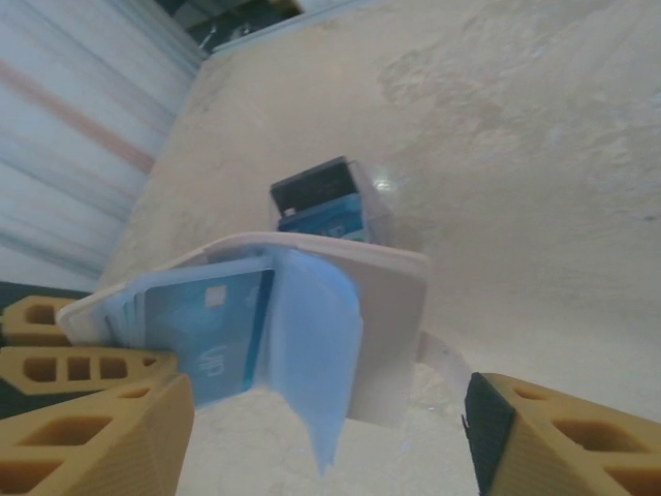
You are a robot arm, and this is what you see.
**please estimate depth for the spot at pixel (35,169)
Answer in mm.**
653 millimeters.

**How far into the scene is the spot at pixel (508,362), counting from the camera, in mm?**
289 millimeters.

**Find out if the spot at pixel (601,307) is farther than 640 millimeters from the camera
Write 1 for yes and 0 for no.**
0

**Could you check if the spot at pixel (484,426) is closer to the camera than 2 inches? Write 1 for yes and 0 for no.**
0

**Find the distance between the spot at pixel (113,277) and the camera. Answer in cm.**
66.0 centimeters.

